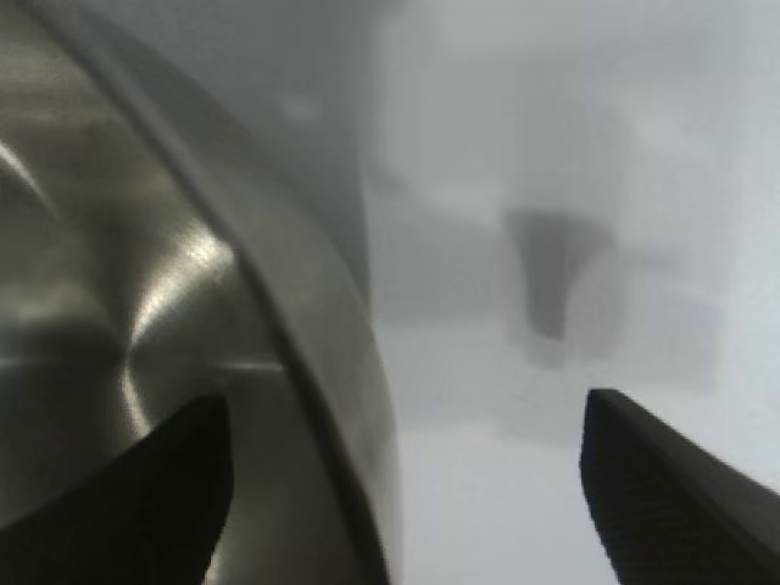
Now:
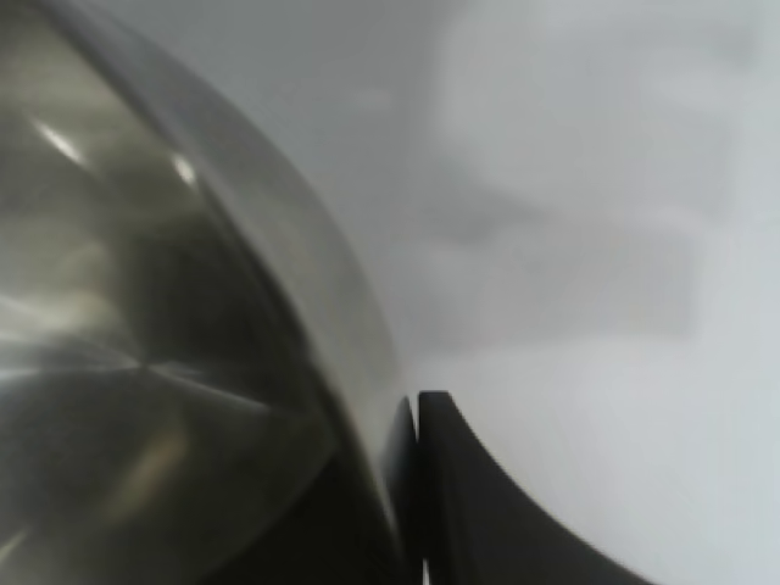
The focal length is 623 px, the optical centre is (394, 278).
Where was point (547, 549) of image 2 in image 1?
on the gripper
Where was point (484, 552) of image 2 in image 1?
on the gripper
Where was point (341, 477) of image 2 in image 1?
on the gripper
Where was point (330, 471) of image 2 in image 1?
on the gripper
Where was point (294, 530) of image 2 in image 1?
on the gripper
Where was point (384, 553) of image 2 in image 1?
on the gripper
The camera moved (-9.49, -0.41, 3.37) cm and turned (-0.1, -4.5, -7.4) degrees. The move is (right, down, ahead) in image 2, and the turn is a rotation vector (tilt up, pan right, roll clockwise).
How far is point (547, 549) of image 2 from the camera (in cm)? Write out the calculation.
Match in image 1: it moves with the camera, so can't triangulate
Estimated depth ≈ 6.9 cm
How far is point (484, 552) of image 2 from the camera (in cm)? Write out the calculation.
Match in image 1: it moves with the camera, so can't triangulate
Estimated depth ≈ 6.8 cm
